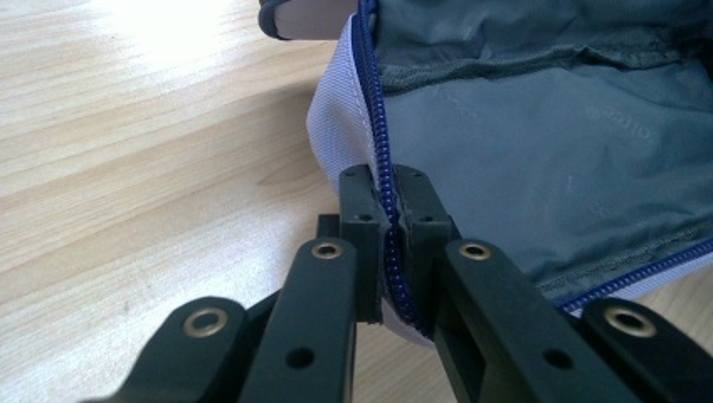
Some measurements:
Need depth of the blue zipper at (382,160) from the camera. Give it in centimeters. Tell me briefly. Along the camera's viewing axis, the blue zipper at (382,160) is 9.4 centimeters out.
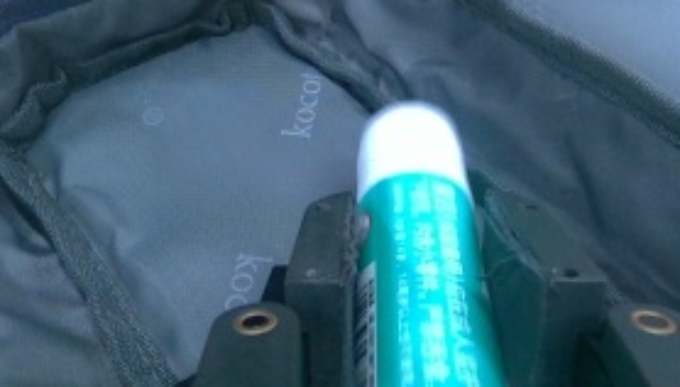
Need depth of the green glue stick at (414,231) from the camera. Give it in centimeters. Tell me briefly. Along the camera's viewing axis, the green glue stick at (414,231) is 9.1 centimeters out.
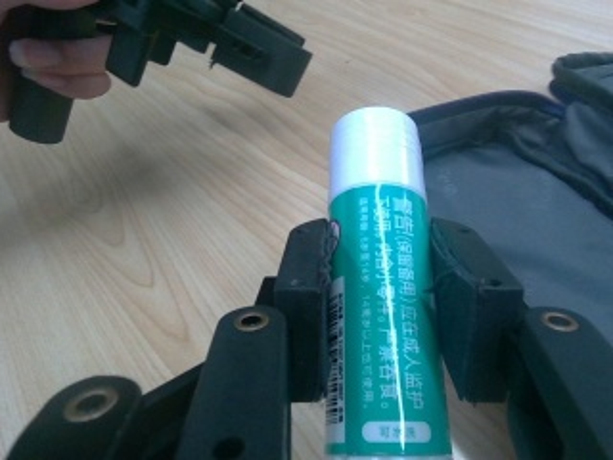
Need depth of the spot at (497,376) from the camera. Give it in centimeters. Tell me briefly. Along the camera's viewing axis, the spot at (497,376) is 7.2 centimeters out.
